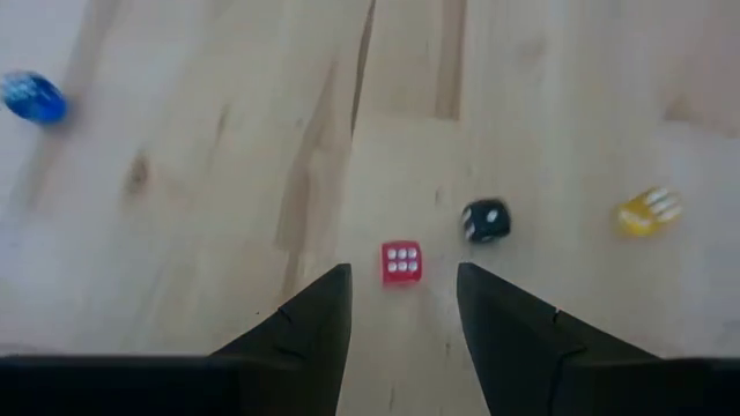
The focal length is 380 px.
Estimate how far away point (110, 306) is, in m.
0.135
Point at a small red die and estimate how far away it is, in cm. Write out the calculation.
Pixel: (399, 252)
Edges: (400, 240), (402, 282)
Apparent span = sqrt((402 - 400)^2 + (282 - 240)^2) = 42 px
Real span ≈ 1.6 cm
Depth = focal length * real span / apparent span = 380 * 1.6 / 42 = 14.5 cm
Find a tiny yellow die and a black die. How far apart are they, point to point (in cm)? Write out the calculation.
Tiny yellow die: at (649, 212), depth ≈ 14.0 cm
Black die: at (487, 217), depth ≈ 13.3 cm
Difference in the image plane ≈ 6.4 cm
Depth difference = 14.0 - 13.3 = 0.7 cm
Distance = sqrt(difference in the image plane^2 + depth difference^2) = sqrt(6.4^2 + 0.7^2) = 6.4 cm
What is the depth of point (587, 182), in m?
0.151
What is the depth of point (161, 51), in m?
0.168
